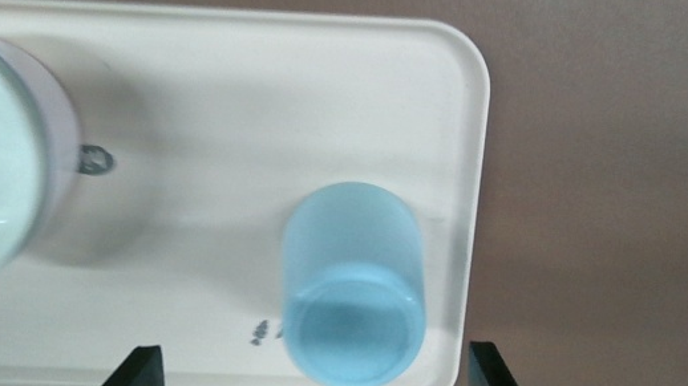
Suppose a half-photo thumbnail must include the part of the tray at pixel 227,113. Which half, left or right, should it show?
left
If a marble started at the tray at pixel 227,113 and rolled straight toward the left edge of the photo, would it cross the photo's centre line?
no
